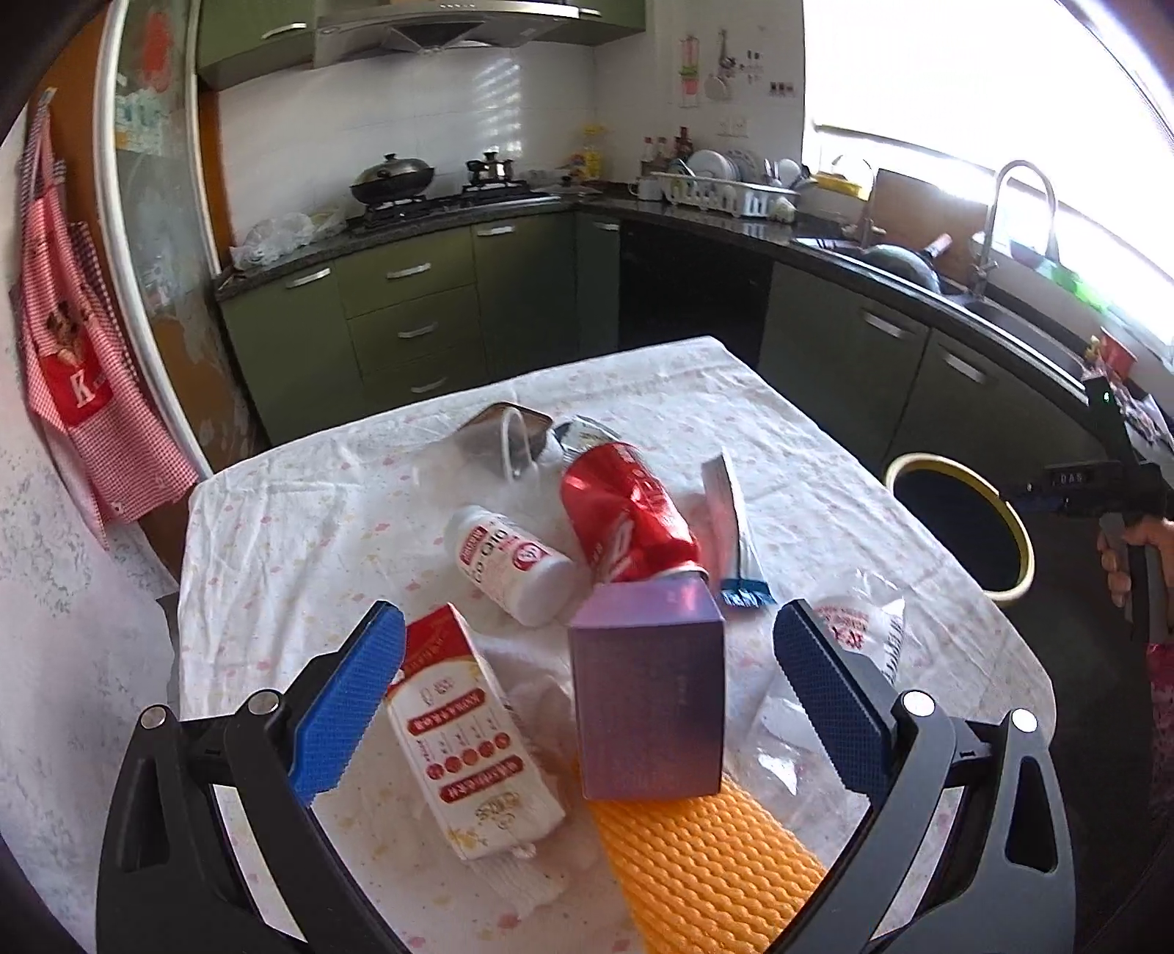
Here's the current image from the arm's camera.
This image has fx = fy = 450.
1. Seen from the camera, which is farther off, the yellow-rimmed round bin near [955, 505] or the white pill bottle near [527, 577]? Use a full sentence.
When the yellow-rimmed round bin near [955, 505] and the white pill bottle near [527, 577] are compared by camera distance, the farther is the yellow-rimmed round bin.
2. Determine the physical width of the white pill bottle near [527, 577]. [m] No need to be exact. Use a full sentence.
Width-wise, the white pill bottle near [527, 577] comes in at 0.04 metres.
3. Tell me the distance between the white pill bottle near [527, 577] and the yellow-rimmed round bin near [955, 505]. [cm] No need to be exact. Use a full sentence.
From the white pill bottle near [527, 577] to the yellow-rimmed round bin near [955, 505] it is 58 centimetres.
